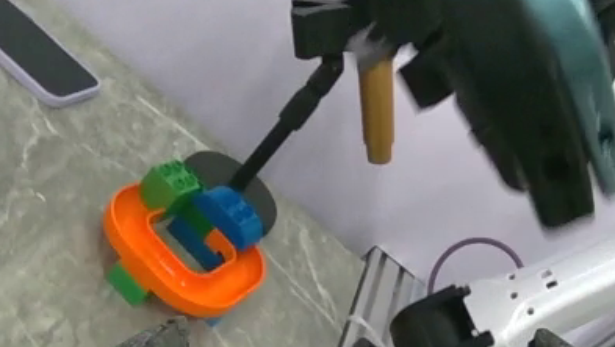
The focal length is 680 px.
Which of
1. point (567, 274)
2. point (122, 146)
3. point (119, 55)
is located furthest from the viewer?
point (119, 55)

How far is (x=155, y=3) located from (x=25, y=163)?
28.7cm

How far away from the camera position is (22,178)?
548 mm

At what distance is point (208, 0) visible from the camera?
2.523 ft

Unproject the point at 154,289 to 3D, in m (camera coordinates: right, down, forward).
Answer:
(-0.112, 0.087, 0.507)

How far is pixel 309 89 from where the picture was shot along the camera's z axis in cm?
64.0

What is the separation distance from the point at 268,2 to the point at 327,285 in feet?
1.009

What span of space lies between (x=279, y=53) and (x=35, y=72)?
0.249 meters

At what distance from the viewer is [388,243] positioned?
824 mm

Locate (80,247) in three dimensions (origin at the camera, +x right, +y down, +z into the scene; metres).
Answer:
(-0.171, 0.058, 0.532)

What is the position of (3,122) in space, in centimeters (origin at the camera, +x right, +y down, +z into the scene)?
(-24.3, -3.9, 58.4)

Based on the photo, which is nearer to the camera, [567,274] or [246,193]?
[567,274]

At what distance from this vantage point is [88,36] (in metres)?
0.771

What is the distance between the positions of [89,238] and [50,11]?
317mm

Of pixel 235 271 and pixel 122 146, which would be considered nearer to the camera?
pixel 235 271

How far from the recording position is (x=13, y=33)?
0.671 m

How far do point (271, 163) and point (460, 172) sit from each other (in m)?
0.224

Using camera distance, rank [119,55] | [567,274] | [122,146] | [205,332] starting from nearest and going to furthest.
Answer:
[567,274] < [205,332] < [122,146] < [119,55]

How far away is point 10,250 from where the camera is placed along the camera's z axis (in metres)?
0.489

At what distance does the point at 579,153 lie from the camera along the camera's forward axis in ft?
0.338

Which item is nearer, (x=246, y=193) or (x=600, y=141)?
(x=600, y=141)

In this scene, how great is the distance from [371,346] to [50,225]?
315mm

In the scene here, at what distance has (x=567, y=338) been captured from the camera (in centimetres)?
78.9
